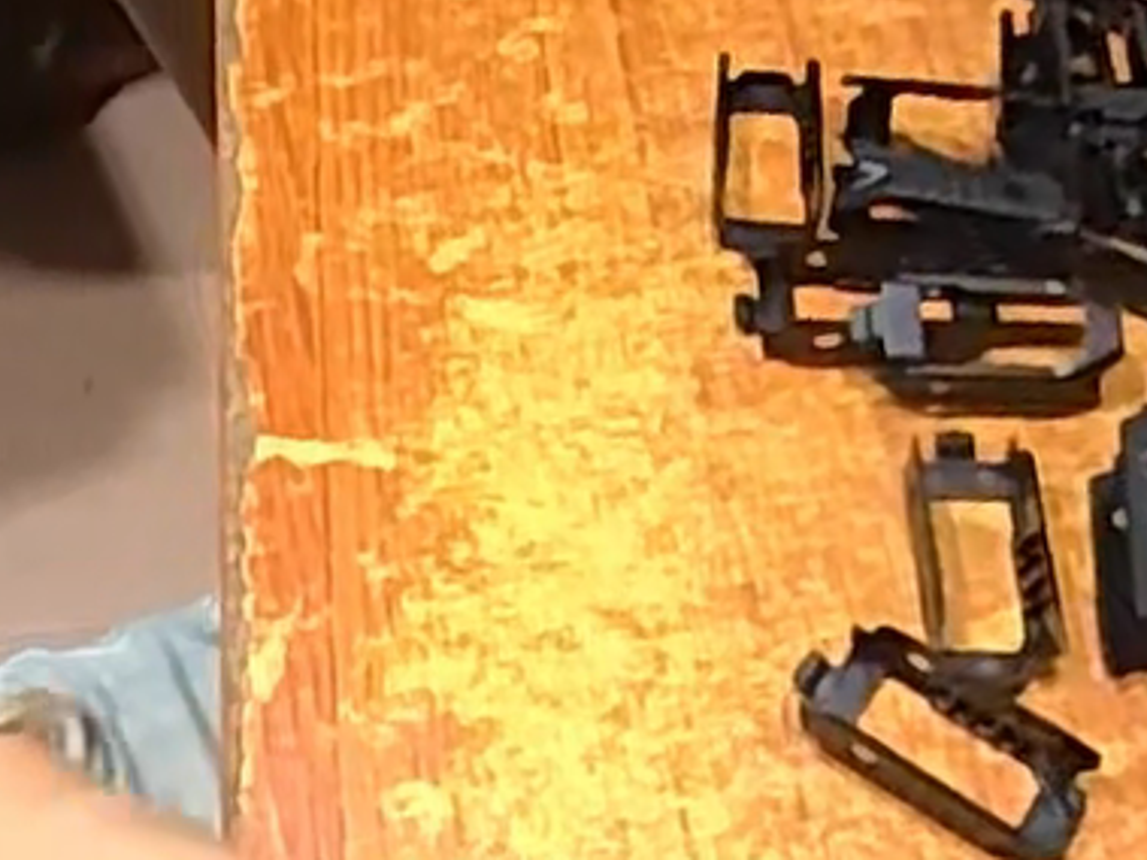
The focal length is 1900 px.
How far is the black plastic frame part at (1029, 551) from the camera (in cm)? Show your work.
Endpoints: (966, 430), (1005, 691)
True size ≈ 4.8 cm
Size in the image = √((1005 - 966)² + (691 - 430)²) = 264 px
Distance = focal length · true size / size in the image = 1900 · 4.8 / 264 = 34.5 cm
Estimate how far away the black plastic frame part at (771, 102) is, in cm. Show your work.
Endpoints: (764, 69), (762, 258)
True size ≈ 4.0 cm
Size in the image = √((764 - 762)² + (258 - 69)²) = 189 px
Distance = focal length · true size / size in the image = 1900 · 4.0 / 189 = 40.2 cm
